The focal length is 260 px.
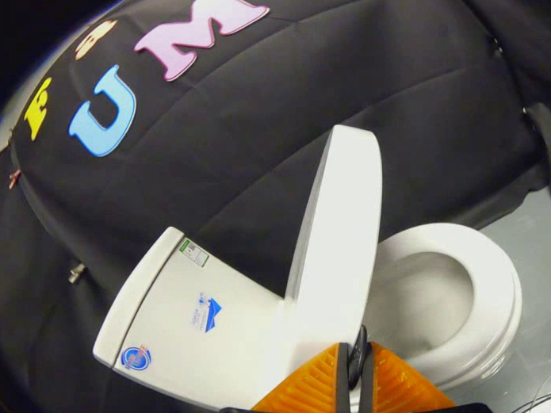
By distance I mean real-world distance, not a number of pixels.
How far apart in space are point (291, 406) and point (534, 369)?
0.734 meters

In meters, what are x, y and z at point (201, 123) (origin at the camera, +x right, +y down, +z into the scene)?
(-0.257, -0.307, 0.766)

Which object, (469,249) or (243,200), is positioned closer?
(469,249)

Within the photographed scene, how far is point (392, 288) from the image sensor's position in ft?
1.405

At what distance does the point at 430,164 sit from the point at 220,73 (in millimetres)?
790

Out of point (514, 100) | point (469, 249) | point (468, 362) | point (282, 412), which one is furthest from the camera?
point (514, 100)

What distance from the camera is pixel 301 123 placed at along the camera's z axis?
2.457 ft

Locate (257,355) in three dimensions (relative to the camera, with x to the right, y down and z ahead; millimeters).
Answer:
(-62, 339, 440)

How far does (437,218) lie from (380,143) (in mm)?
426

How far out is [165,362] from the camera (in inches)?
12.89

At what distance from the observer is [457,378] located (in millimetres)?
165

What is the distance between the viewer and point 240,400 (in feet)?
1.100

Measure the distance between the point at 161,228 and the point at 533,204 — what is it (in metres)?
1.539

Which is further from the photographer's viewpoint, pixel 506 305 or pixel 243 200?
pixel 243 200

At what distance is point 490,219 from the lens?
0.790 m

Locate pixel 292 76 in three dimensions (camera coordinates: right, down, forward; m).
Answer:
(0.017, -0.451, 0.680)

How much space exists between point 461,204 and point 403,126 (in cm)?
44.2

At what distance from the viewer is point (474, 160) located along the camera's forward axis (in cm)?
71.7

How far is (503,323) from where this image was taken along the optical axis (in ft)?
0.534

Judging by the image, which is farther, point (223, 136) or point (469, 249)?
point (223, 136)

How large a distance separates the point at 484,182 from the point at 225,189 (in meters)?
0.976

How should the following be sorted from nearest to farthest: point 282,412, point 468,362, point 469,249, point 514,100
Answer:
point 282,412 → point 468,362 → point 469,249 → point 514,100

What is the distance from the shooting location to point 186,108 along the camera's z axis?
2.441ft
